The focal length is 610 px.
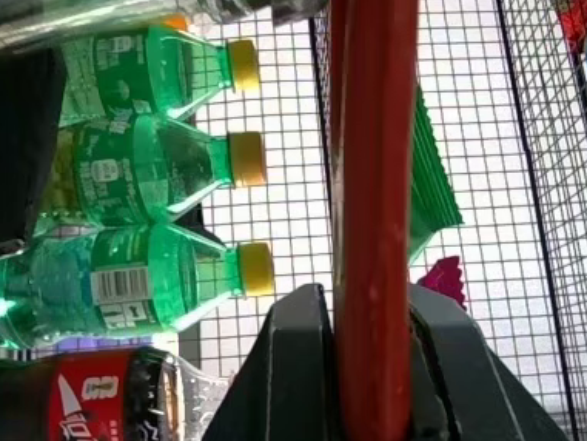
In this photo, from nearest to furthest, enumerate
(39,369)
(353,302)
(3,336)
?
(353,302) → (39,369) → (3,336)

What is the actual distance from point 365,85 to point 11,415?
0.243 metres

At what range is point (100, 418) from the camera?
0.805ft

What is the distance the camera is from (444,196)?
0.201 metres

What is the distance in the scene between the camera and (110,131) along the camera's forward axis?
1.033 ft

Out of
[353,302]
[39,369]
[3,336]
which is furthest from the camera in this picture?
[3,336]

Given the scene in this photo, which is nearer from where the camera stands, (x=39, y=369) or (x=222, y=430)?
(x=222, y=430)

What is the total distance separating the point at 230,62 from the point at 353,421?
1.092 ft

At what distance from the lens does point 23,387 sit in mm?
253

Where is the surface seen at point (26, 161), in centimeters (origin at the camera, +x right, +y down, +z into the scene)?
(-5.2, -1.2, 11.8)

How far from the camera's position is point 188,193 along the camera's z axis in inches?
13.11

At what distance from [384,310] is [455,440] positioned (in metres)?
0.016

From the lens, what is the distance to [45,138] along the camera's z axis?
0.120m

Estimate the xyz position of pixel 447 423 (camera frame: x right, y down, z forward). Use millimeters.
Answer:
(17, 22, 65)

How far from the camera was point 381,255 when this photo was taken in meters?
0.061

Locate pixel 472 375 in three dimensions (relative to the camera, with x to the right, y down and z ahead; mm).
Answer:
(21, 18, 70)

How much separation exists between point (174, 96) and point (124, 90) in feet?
0.098

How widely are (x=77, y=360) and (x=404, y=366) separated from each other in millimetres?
232

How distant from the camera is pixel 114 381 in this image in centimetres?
25.3

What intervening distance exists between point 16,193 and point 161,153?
8.04 inches

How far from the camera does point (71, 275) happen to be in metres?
0.307

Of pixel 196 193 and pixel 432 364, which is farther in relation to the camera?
pixel 196 193
